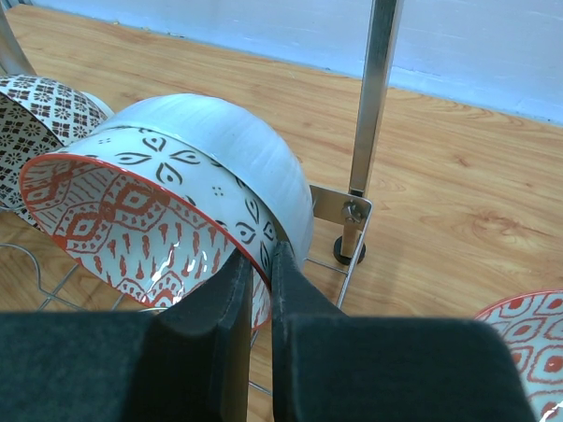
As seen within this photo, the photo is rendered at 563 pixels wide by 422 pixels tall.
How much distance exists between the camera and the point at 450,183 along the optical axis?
1.031ft

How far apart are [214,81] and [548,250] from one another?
14.40 inches

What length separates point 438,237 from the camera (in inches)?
11.07

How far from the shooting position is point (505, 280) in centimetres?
25.7

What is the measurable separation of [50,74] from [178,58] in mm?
161

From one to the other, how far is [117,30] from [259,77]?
25.2cm

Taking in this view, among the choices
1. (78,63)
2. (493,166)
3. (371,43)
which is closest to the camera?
(371,43)

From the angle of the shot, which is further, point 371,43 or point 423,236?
point 423,236

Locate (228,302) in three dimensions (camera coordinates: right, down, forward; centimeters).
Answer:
(-1.2, 2.1, 8.5)

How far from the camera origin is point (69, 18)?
1.784 ft

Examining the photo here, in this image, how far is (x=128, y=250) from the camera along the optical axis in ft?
0.60

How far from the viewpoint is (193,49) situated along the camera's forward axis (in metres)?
0.47

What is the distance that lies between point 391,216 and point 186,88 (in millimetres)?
276

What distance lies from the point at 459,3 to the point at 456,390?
41.1 cm

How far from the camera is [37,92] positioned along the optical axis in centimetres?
19.3

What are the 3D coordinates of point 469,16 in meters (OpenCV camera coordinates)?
(0.183, -0.190, 0.348)

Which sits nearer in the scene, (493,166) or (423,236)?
(423,236)

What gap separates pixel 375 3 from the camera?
0.13 meters

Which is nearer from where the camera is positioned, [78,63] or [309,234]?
[309,234]

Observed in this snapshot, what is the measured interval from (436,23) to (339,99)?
121 mm

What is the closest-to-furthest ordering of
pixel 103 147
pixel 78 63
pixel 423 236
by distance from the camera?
pixel 103 147, pixel 423 236, pixel 78 63

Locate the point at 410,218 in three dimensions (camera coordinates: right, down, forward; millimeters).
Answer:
(104, 6, 293)

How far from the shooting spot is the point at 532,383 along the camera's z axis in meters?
0.17
